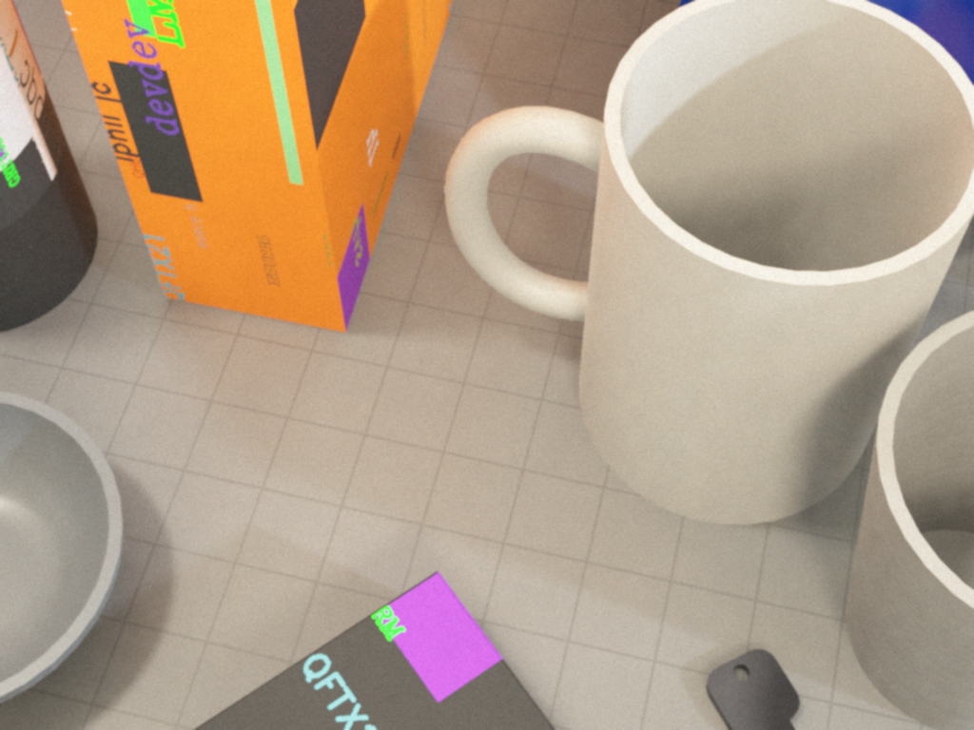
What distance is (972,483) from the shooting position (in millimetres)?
352

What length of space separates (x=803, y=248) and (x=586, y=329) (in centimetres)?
6.7

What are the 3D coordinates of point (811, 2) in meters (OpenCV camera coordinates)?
(0.069, -0.077, 0.319)

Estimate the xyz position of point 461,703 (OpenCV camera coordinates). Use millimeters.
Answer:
(-5, 73, 323)

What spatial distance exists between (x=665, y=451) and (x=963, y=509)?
0.075m

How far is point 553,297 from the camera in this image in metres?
0.374

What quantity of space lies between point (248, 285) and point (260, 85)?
84mm

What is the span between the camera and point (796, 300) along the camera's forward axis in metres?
0.286

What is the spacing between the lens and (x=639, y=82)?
318mm

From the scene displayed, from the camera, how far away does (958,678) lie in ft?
1.008

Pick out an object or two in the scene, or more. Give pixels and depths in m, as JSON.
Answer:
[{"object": "mug", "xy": [760, 182], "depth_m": 0.374}]

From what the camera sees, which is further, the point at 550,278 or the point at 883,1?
the point at 883,1

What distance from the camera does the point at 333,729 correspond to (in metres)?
0.321

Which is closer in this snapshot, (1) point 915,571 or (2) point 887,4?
(1) point 915,571

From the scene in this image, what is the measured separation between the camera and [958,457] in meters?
0.344

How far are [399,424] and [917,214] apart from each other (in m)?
0.140

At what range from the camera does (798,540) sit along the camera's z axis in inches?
14.64

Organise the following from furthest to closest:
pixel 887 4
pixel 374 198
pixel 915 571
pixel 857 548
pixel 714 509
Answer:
pixel 887 4
pixel 374 198
pixel 714 509
pixel 857 548
pixel 915 571
